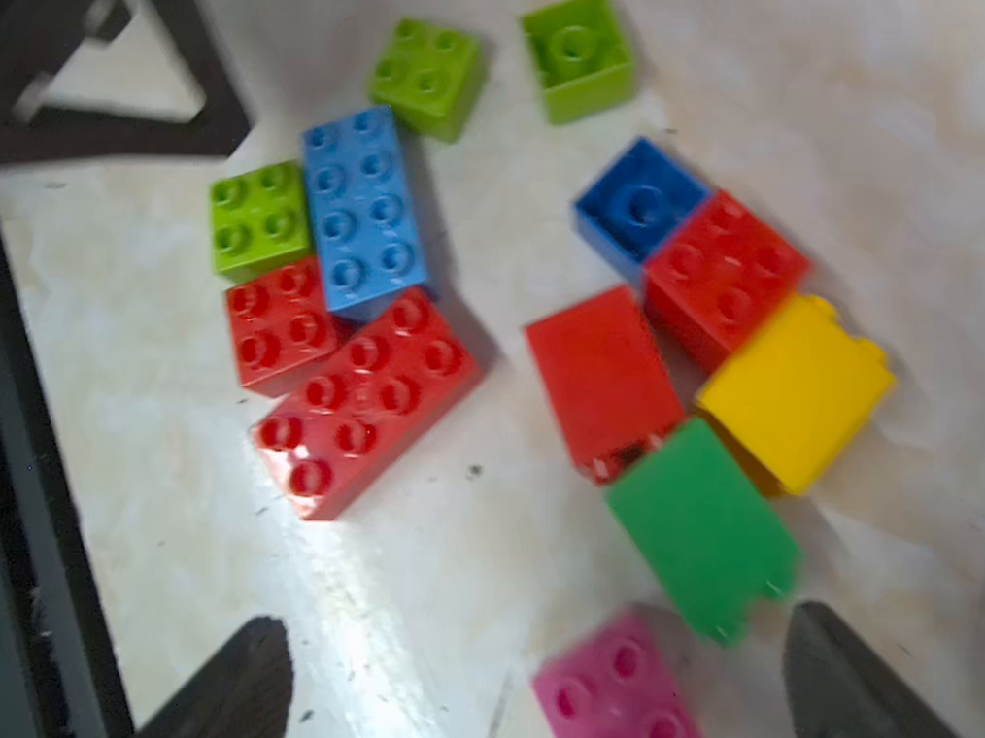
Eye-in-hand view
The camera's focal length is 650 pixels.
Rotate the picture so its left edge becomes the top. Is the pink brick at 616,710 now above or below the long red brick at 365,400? below
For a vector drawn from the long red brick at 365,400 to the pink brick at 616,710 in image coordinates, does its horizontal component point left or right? right
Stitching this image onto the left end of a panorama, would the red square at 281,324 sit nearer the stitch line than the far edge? no
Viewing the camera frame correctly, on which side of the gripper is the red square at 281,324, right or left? left
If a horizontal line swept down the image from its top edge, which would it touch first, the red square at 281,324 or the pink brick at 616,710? the red square
